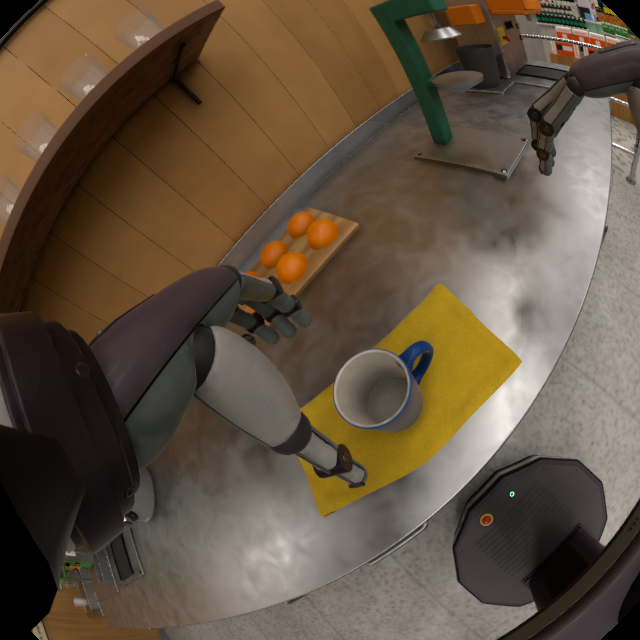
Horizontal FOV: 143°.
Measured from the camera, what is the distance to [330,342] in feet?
1.347

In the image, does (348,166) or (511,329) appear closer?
(511,329)

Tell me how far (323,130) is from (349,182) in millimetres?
193

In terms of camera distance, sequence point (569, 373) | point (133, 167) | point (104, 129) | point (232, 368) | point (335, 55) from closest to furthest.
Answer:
1. point (232, 368)
2. point (104, 129)
3. point (133, 167)
4. point (335, 55)
5. point (569, 373)

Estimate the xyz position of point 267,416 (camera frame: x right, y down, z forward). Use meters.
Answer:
(-0.019, 0.035, 0.088)

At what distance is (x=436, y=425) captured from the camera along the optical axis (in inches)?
10.34

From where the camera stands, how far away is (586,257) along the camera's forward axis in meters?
0.223

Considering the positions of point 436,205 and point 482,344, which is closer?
point 482,344

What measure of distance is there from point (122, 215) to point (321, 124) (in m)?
0.572

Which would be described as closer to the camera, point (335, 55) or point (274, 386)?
point (274, 386)

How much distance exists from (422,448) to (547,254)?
0.330m

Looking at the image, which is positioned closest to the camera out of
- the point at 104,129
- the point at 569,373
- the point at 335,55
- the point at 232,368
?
the point at 232,368

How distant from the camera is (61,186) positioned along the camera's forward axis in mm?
251

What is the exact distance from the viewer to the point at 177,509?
41.7cm

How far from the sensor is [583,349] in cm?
73.1

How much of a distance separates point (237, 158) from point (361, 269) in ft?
1.378

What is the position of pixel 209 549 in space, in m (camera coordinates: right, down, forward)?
(-0.220, 0.457, 0.330)

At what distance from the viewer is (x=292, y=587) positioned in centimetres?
23.6

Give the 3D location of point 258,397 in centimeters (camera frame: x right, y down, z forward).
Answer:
(-2.1, 2.7, 8.4)

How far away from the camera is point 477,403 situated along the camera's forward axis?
0.246 m

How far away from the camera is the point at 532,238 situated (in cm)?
28.8

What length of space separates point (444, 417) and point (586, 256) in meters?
0.327

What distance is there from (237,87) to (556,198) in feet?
2.342
